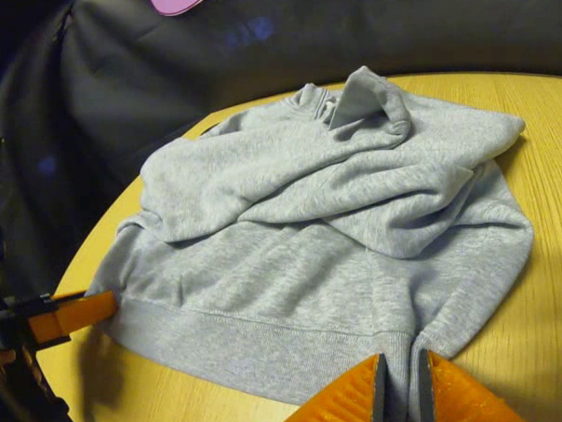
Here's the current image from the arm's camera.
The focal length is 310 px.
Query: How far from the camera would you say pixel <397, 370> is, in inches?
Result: 4.5 inches.
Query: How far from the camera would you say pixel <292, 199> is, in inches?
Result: 9.0 inches.
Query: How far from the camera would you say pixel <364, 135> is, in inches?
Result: 8.8 inches.
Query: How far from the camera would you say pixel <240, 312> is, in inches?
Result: 7.6 inches.
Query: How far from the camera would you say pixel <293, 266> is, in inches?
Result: 7.8 inches.
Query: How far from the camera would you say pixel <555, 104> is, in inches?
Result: 9.9 inches.
